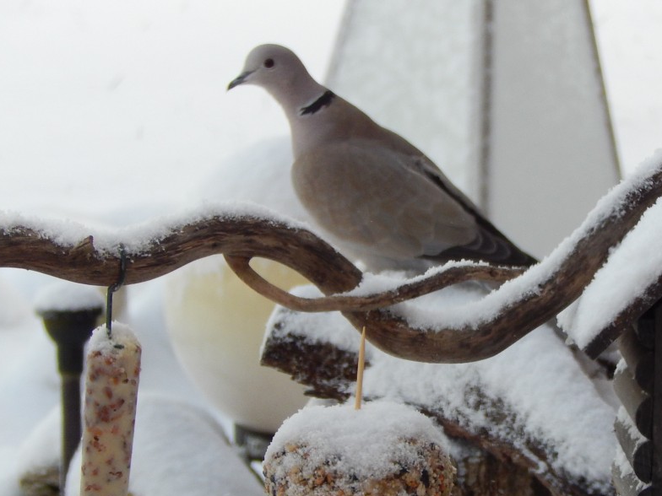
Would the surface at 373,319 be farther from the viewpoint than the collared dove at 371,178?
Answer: No
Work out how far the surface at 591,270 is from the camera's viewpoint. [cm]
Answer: 85.2 cm
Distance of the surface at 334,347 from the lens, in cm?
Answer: 116.5 cm
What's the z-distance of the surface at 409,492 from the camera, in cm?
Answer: 80.2 cm
